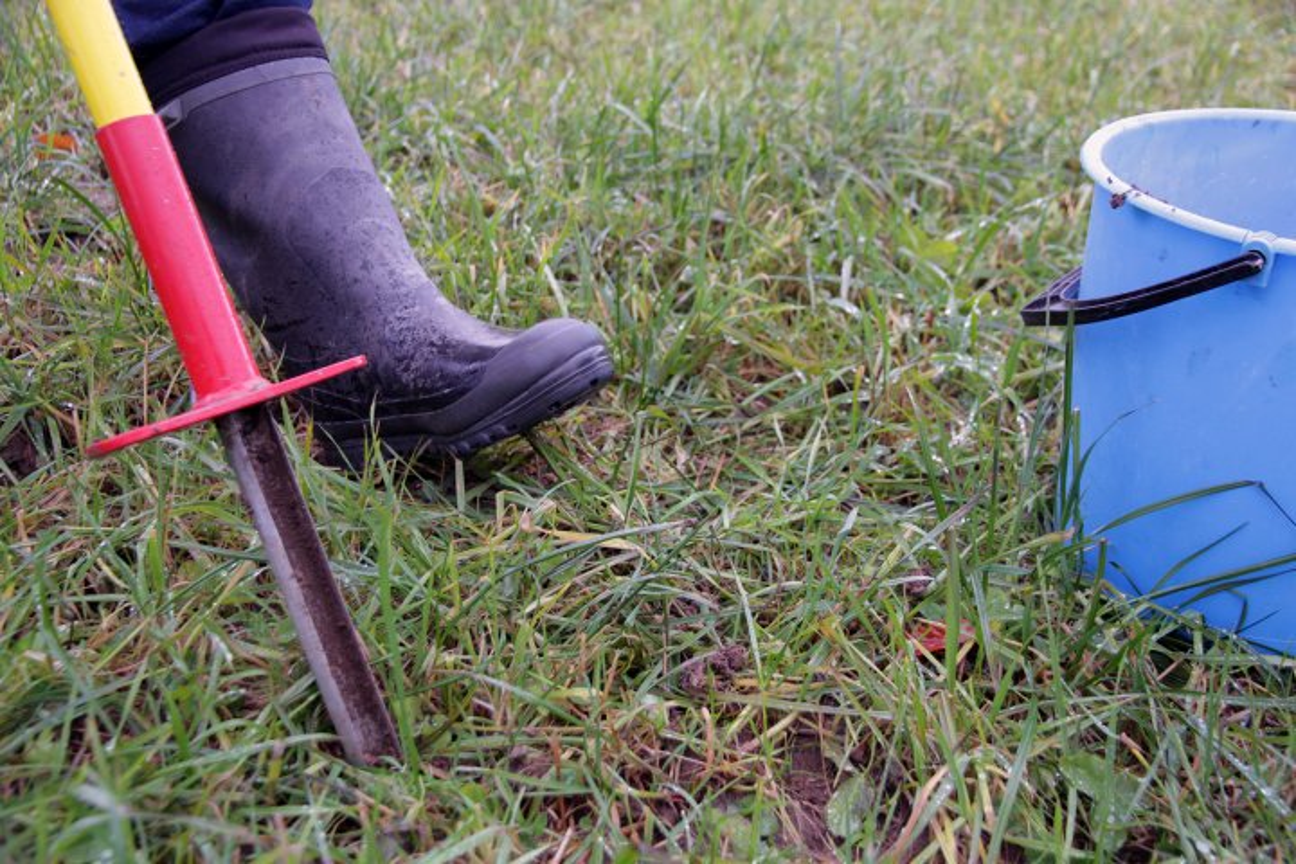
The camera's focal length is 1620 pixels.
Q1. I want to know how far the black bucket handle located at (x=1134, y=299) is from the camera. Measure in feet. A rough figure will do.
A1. Approximately 4 feet.

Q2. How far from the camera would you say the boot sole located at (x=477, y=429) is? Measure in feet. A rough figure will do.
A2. Roughly 4 feet.

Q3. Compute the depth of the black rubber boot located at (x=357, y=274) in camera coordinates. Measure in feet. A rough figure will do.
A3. It's about 4 feet away.

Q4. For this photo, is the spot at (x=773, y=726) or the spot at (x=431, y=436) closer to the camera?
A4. That's the spot at (x=773, y=726).

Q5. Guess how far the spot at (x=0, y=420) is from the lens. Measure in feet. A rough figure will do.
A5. 4 feet or so.

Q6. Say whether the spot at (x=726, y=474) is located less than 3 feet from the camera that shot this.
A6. No.

